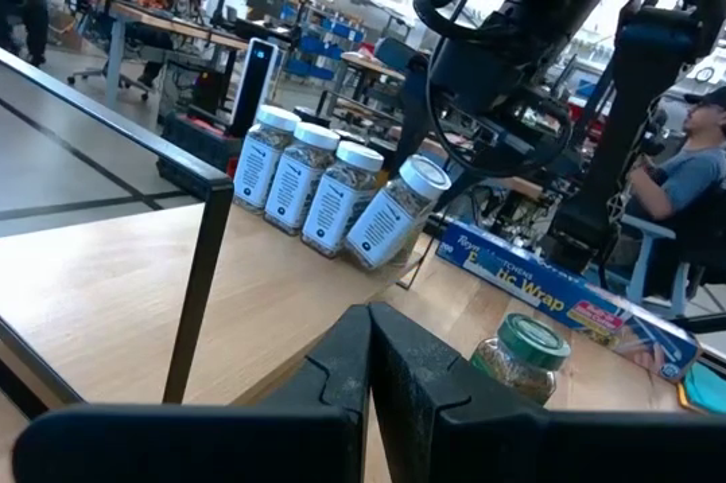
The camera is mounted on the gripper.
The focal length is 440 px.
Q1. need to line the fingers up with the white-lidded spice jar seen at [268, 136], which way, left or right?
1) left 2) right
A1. 1

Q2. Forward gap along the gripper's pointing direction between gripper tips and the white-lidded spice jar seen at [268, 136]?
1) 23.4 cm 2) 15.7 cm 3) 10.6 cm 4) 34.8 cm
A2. 4

